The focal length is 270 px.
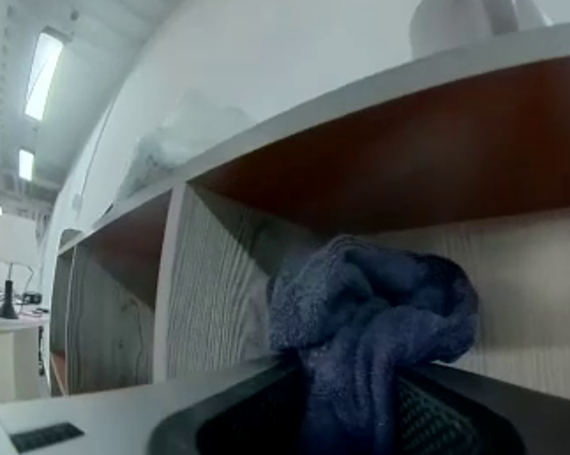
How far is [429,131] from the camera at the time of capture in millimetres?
74

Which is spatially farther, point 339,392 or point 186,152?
point 186,152

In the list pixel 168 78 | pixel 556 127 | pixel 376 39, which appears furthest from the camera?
pixel 168 78

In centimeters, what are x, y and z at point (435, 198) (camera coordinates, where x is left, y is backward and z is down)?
(-7.7, -12.3, -1.5)

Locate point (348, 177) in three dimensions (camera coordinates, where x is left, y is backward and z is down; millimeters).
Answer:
(-27, -112, -22)

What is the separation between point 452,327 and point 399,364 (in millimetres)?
24

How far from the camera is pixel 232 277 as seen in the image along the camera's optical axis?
13.8 centimetres

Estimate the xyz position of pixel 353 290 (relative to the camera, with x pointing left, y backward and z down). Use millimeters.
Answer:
(-24, -92, 23)

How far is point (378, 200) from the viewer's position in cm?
13.2

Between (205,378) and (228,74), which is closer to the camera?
(205,378)

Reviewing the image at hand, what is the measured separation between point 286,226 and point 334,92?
104 mm

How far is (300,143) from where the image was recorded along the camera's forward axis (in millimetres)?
92

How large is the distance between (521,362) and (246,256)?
17.2 centimetres

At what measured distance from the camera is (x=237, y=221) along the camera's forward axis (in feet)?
0.48

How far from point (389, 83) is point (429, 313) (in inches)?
3.05

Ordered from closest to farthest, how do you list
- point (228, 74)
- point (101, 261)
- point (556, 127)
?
point (556, 127) → point (101, 261) → point (228, 74)

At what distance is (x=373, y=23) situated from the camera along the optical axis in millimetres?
257

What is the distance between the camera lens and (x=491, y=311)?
0.13 meters

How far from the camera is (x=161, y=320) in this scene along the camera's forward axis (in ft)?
0.38

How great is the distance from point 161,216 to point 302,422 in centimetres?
15.2

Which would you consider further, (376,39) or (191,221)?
(376,39)

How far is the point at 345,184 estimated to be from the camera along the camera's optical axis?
0.12m

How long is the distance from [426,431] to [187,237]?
0.12m
